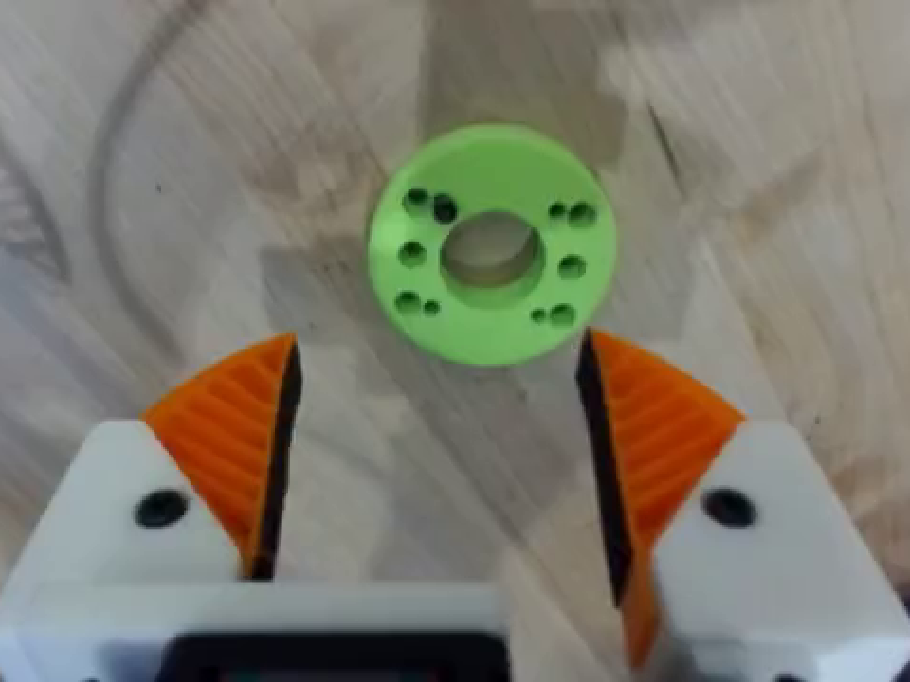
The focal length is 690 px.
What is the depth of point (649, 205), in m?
0.260
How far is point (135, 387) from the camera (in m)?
0.294
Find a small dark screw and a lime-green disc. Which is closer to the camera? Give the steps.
Small dark screw: at (728, 504), depth: about 13.8 cm
Lime-green disc: at (491, 169), depth: about 23.2 cm
Depths: 13.8 < 23.2
Answer: small dark screw
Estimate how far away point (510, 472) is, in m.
0.317
